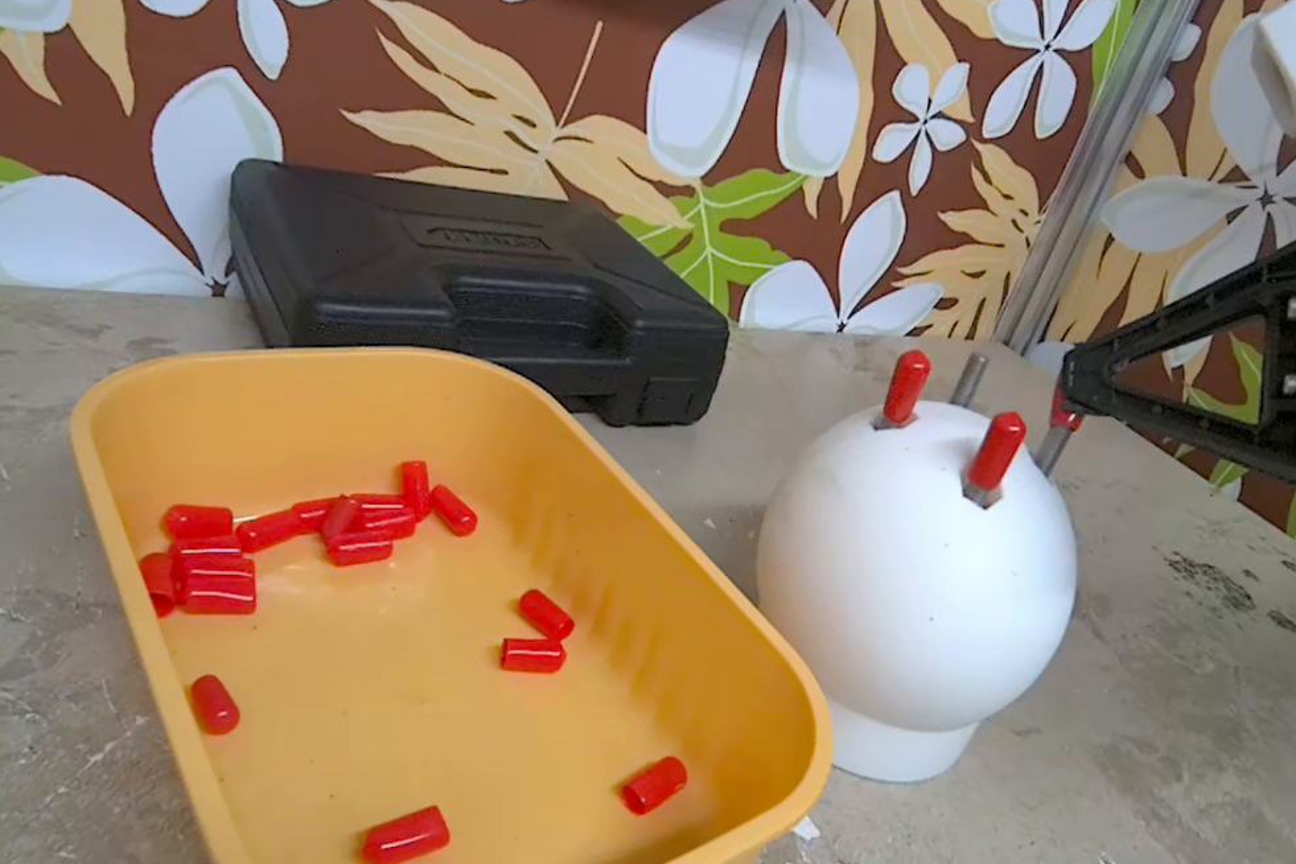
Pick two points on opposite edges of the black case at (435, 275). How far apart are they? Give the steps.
Real size ≈ 25.4 cm
Endpoints: (233, 228), (726, 343)
Apparent size = sqrt((726 - 233)^2 + (343 - 228)^2) = 506 px
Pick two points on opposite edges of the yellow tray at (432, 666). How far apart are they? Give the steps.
Real size ≈ 16.2 cm
Endpoints: (177, 761), (711, 563)
Apparent size = sqrt((711 - 177)^2 + (761 - 563)^2) = 570 px
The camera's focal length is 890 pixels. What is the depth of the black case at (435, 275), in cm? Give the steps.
Depth = focal length * real size / apparent size = 890 * 25.4 / 506 = 44.7 cm
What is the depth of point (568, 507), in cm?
35.0
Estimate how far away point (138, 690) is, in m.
0.28
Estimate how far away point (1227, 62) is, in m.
0.74
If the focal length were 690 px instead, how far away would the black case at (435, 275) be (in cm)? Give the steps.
Depth = focal length * real size / apparent size = 690 * 25.4 / 506 = 34.6 cm
